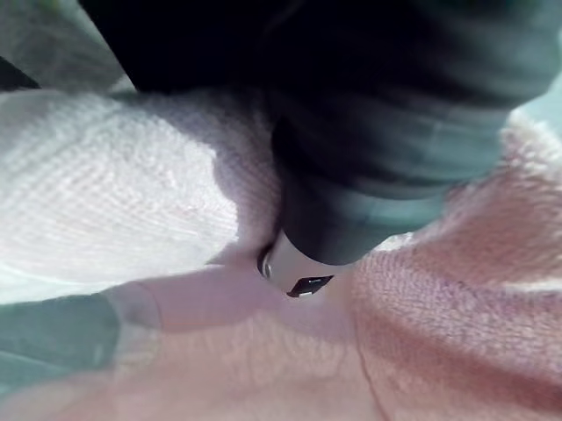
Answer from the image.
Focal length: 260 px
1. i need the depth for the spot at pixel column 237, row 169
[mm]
79 mm
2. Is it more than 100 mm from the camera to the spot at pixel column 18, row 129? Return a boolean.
false
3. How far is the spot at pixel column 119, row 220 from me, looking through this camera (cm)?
8 cm
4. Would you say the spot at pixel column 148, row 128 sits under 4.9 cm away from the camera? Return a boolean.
false
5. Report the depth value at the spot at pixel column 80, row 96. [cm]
7 cm
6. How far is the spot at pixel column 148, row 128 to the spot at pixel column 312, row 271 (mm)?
63 mm
